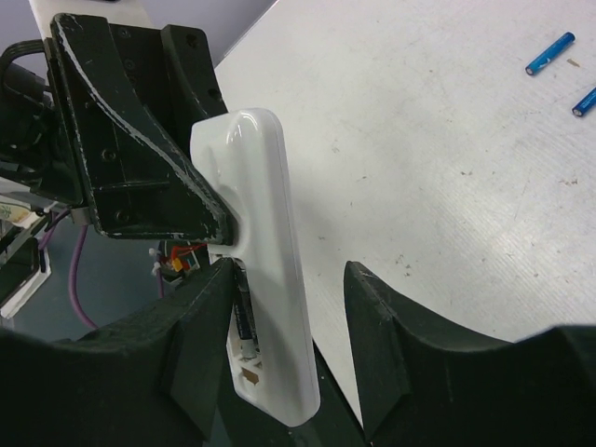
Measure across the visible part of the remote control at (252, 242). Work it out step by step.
True size ≈ 12.8 cm
Edges: (231, 113), (283, 422)
Apparent size = sqrt((283 - 231)^2 + (422 - 113)^2) = 313 px
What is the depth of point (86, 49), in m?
0.157
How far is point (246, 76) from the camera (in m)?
0.543
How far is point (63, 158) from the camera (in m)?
0.230
